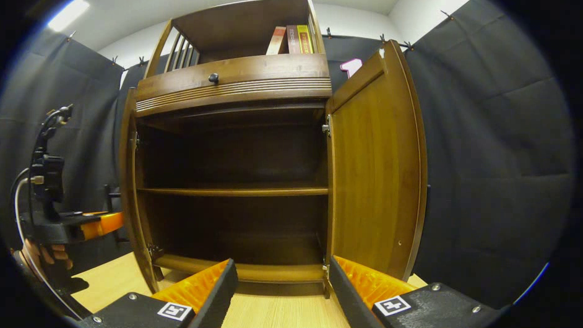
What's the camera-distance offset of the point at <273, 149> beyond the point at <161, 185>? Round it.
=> 24 cm farther.
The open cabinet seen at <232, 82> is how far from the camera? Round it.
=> Estimated at 44 cm.
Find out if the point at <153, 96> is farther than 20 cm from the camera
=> Yes.
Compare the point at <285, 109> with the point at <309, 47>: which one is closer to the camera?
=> The nearer one is the point at <285, 109>.
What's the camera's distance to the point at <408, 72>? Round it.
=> The depth is 16 cm.
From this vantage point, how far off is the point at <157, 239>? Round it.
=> Estimated at 50 cm.
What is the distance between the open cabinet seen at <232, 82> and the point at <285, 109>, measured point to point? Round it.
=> Straight line: 16 cm.
